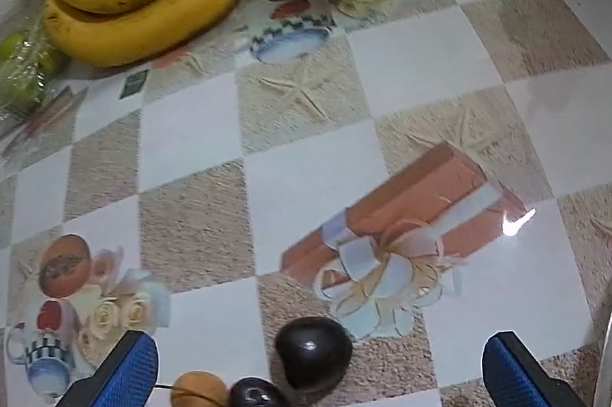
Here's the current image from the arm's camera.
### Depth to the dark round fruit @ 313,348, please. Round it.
approximately 14 cm

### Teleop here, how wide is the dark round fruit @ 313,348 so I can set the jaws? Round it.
approximately 3 cm

